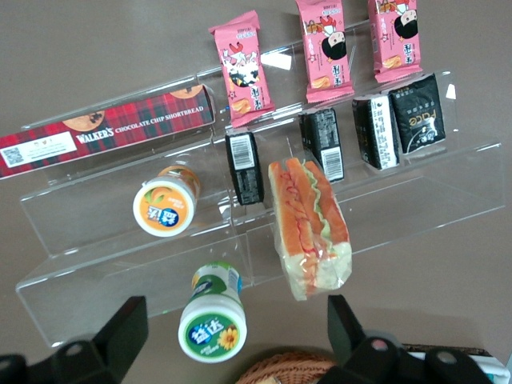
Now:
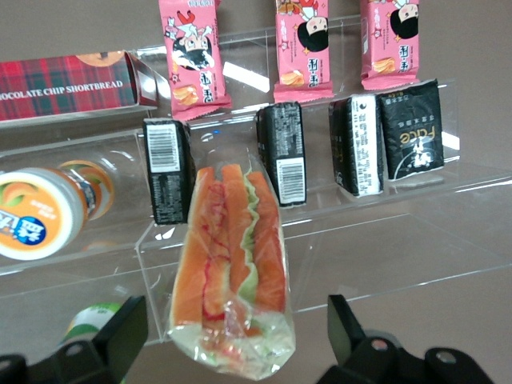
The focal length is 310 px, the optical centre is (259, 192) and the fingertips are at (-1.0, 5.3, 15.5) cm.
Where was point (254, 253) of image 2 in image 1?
[323, 214]
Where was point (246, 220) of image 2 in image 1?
[313, 195]
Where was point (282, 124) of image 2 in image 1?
[323, 125]
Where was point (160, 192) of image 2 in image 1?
[242, 182]
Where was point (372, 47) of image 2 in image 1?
[381, 49]
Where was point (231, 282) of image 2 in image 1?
[314, 231]
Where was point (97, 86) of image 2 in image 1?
[185, 112]
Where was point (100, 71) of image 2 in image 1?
[187, 101]
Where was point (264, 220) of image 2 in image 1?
[324, 193]
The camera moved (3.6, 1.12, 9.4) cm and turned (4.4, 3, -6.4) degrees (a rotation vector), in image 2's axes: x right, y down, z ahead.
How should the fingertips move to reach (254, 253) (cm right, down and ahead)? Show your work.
Same point in image 1: (323, 214)
Lens distortion: small
Without the rotation = (323, 214) rotated by (-4.4, -3, 6.4) degrees = (303, 244)
Disparity in x = 303 - 254 = 49 px
Pixels from centre = 303 - 259 = 44 px
Depth = (focal length · move right - pixels from centre · move ahead) / disparity = (310 · 3.6 - 44 · 9.4) / 49 = (1116 - 413.6) / 49 = 702.4 / 49 = 14.3 cm
Right of the camera = (x - centre x) · depth / focal length = (254 - 259) · 14.3 / 310 = -0.2 cm
Down from the camera = (y - centre y) · depth / focal length = (253 - 192) · 14.3 / 310 = 2.8 cm
From the fingertips = (right, down, depth) - fingertips = (-0.2, 2.8, 14.3) - (-1.0, 5.3, 15.5) = (0.8, -2.5, -1.2) cm
Is that point where the fingertips would close? no
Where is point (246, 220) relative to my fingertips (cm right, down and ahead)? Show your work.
Same point in image 1: (313, 195)
Lens distortion: small
Without the rotation = (313, 195) rotated by (-4.4, -3, 6.4) degrees = (295, 224)
Disparity in x = 295 - 246 = 49 px
Pixels from centre = 295 - 259 = 36 px
Depth = (focal length · move right - pixels from centre · move ahead) / disparity = (310 · 3.6 - 36 · 9.4) / 49 = (1116 - 338.4) / 49 = 777.6 / 49 = 15.9 cm
Right of the camera = (x - centre x) · depth / focal length = (246 - 259) · 15.9 / 310 = -0.7 cm
Down from the camera = (y - centre y) · depth / focal length = (220 - 192) · 15.9 / 310 = 1.4 cm
From the fingertips = (right, down, depth) - fingertips = (-0.7, 1.4, 15.9) - (-1.0, 5.3, 15.5) = (0.3, -3.9, 0.4) cm
Is that point where the fingertips would close? no
